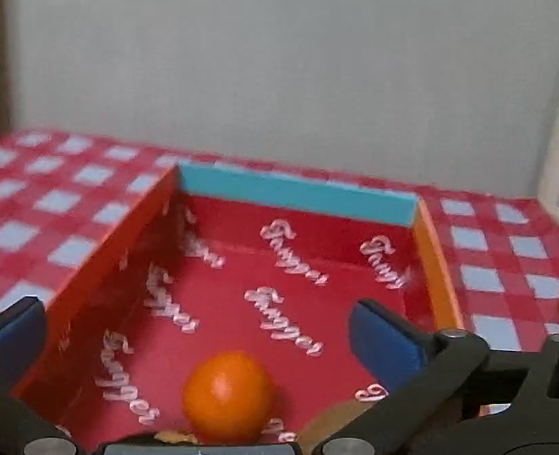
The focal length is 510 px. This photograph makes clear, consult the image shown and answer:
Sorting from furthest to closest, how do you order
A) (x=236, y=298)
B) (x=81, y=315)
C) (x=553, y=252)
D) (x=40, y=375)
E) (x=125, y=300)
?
(x=553, y=252) → (x=236, y=298) → (x=125, y=300) → (x=81, y=315) → (x=40, y=375)

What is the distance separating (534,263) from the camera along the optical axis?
0.376 metres

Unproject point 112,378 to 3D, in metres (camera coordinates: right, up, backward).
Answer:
(-0.078, -0.074, -0.228)

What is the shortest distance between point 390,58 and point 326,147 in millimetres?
119

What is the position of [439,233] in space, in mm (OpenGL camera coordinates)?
(134, -7, -411)

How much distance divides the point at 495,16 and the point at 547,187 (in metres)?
0.181

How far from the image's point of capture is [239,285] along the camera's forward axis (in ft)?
1.027

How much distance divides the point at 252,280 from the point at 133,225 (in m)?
0.088

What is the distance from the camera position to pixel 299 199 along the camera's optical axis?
33.4cm

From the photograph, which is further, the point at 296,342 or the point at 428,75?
the point at 428,75

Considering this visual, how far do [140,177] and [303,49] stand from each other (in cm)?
21.7

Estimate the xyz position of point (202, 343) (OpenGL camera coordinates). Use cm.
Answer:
(-3.9, -6.2, -26.3)

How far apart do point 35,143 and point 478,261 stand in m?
0.446

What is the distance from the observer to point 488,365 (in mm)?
93

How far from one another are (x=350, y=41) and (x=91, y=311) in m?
0.394

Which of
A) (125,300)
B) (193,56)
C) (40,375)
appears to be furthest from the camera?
(193,56)

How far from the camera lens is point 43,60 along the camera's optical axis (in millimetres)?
555

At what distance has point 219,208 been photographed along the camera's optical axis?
341 millimetres

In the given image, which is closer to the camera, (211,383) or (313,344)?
(211,383)

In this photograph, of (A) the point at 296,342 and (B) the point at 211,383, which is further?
(A) the point at 296,342

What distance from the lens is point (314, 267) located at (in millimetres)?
341

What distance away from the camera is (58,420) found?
0.649ft

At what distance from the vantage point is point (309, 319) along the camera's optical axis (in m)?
0.292
